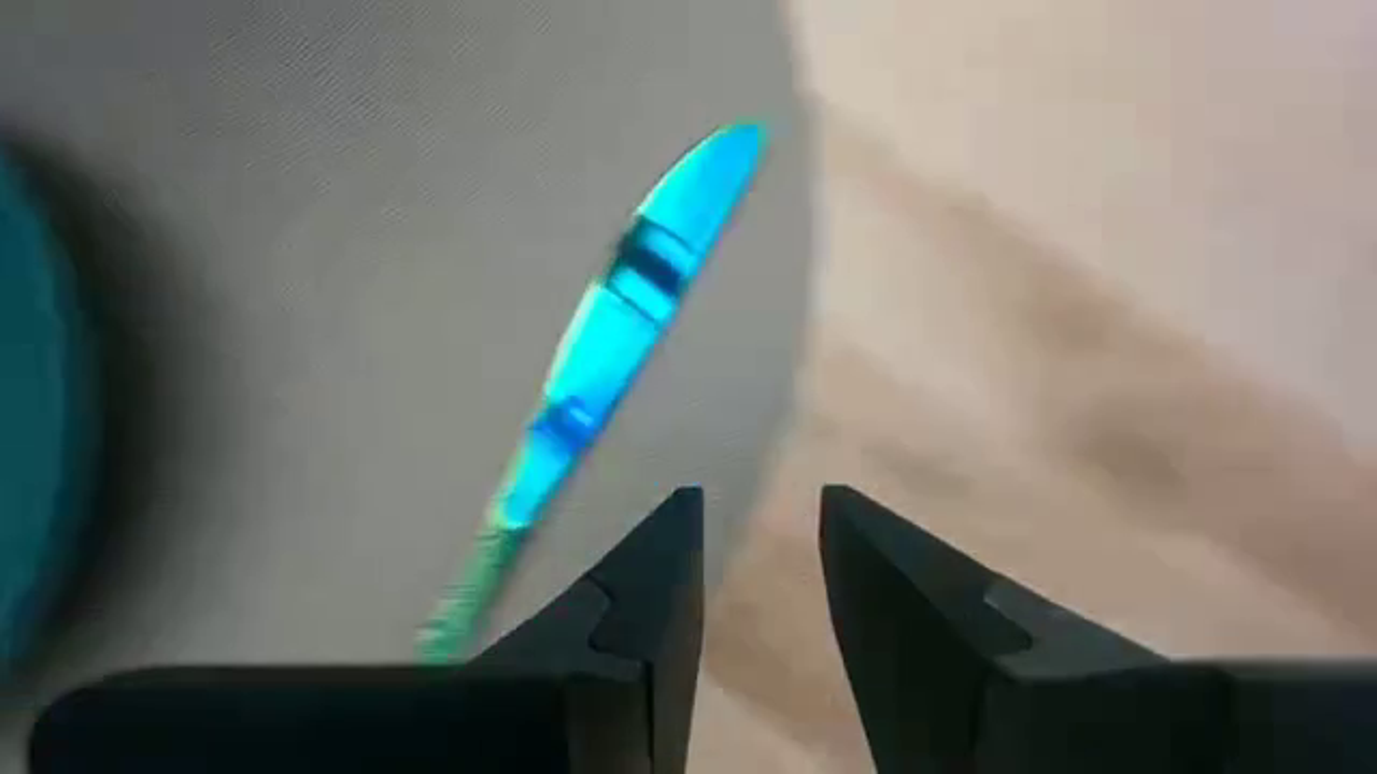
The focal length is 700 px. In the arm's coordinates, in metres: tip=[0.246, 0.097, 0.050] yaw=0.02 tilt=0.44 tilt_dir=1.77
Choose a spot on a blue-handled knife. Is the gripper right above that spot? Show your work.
Blue-handled knife: pixel (625, 323)
Going straight down, the gripper lands at: (755, 485)
Gap right in the picture: about -0.033 m
Gap up in the picture: about 0.042 m
Picture right, in the arm's axes = (cos(yaw), sin(yaw)) = (cos(0.02), sin(0.02)) = (1.000, 0.020)
Picture up, in the arm's axes = (-sin(yaw), cos(yaw)) = (-0.020, 1.000)
Move = gap right * picture right + gap up * picture up = -0.033 * (1.000, 0.020) + 0.042 * (-0.020, 1.000) = (-0.034, 0.041) m
Goal = tip + move = (0.246, 0.097) + (-0.034, 0.041) = (0.212, 0.138) m
Length of the move = sqrt((-0.034)^2 + 0.041^2) = 0.053 m
Lined up (within 0.02 m)? 0.053 >= 0.02, so no
